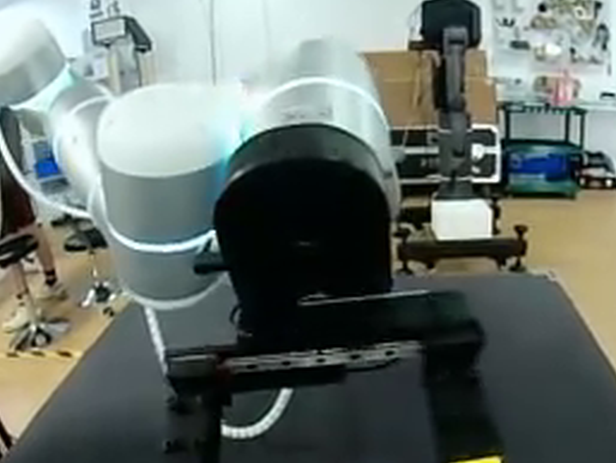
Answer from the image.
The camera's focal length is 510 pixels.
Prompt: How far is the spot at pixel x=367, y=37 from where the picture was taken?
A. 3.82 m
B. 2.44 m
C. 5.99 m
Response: A. 3.82 m

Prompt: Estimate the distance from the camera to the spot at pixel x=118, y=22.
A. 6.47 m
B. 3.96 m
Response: B. 3.96 m

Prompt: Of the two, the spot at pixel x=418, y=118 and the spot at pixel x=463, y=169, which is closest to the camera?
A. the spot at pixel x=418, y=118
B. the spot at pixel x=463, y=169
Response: B. the spot at pixel x=463, y=169

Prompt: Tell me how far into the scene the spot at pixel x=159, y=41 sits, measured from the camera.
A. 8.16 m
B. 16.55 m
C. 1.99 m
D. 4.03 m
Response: D. 4.03 m

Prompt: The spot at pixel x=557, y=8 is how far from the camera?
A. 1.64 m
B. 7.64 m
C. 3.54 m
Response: C. 3.54 m

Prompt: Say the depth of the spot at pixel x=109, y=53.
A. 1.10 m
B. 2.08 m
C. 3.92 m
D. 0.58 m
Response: C. 3.92 m

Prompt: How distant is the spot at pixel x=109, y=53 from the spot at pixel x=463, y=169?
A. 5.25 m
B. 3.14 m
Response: B. 3.14 m

